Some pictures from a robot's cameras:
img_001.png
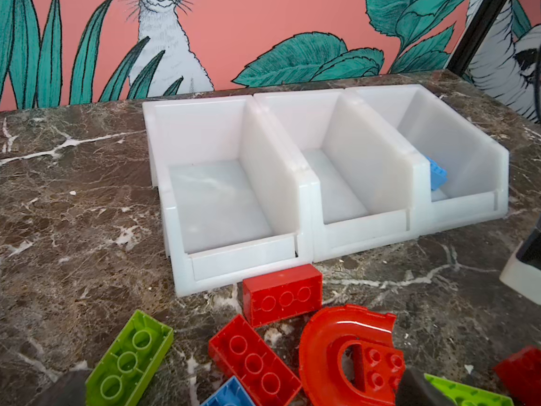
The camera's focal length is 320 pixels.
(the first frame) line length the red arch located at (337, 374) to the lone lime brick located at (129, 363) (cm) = 14.8
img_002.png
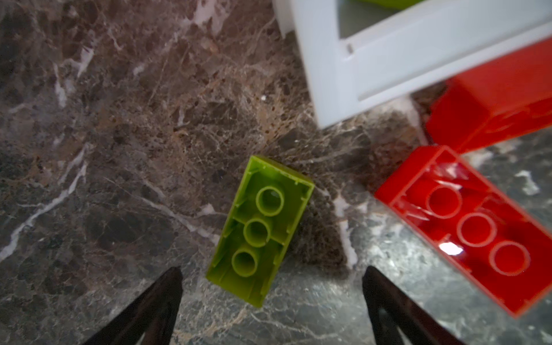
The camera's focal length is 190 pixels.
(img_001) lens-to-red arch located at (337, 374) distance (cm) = 23.3
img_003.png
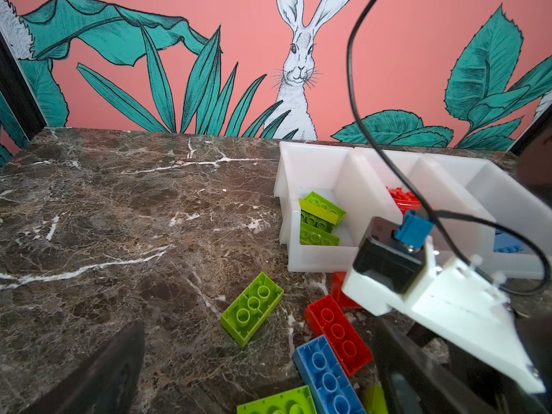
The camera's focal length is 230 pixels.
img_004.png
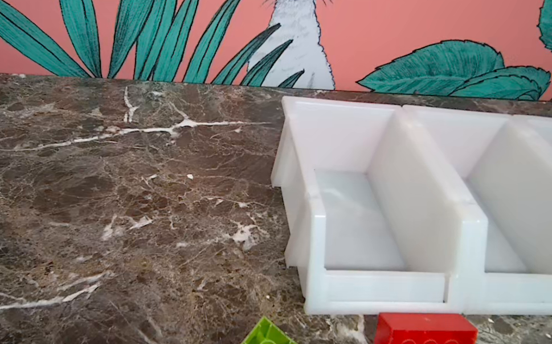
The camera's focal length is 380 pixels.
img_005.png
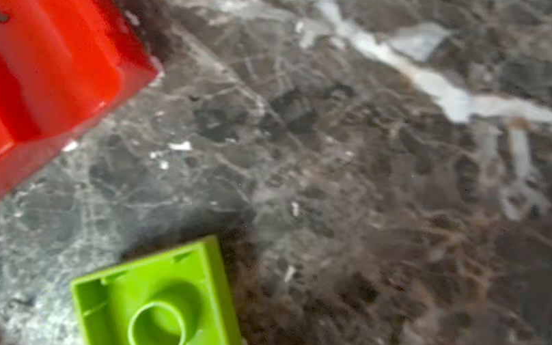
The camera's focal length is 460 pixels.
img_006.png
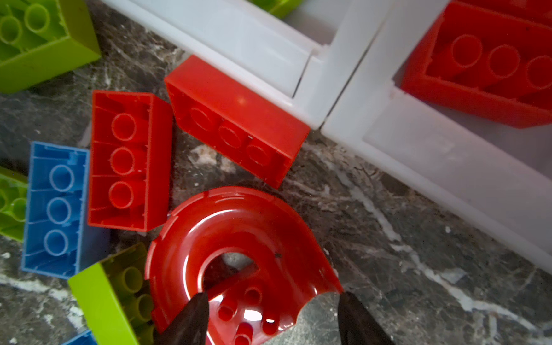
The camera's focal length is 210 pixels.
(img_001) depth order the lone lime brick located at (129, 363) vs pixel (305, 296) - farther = pixel (305, 296)
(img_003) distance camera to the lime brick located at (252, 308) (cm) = 24.9
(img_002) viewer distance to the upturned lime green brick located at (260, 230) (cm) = 9.9
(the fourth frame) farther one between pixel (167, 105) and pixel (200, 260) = pixel (167, 105)
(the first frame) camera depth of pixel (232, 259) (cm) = 25.4
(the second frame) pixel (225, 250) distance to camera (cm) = 10.3
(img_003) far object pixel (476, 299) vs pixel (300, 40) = pixel (300, 40)
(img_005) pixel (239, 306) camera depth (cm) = 11.8
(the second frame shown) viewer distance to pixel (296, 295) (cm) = 11.5
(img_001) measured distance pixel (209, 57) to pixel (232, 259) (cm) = 37.6
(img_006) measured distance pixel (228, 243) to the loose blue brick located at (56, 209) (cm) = 9.3
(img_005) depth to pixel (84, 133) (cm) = 12.2
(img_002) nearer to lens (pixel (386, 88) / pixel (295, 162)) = pixel (386, 88)
